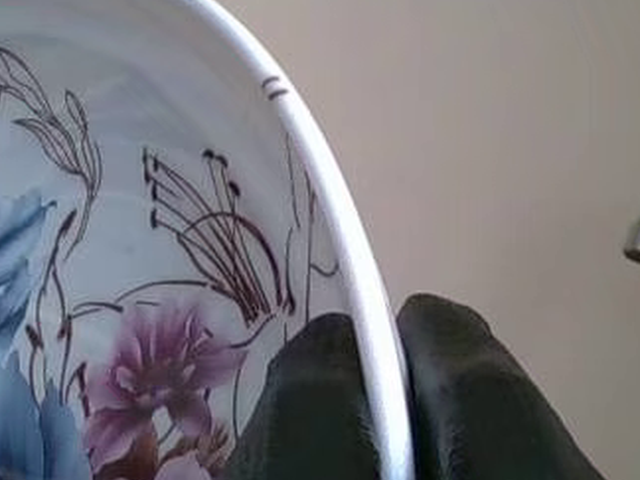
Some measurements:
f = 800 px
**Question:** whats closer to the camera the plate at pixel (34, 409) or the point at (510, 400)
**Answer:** point at (510, 400)

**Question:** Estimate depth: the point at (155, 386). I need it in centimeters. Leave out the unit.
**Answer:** 13.4

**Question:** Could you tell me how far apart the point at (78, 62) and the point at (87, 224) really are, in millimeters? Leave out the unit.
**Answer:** 30

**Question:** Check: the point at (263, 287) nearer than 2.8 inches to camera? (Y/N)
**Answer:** N

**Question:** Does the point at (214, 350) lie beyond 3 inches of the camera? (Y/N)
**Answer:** Y

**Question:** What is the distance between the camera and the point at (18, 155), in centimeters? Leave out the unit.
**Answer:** 16.6

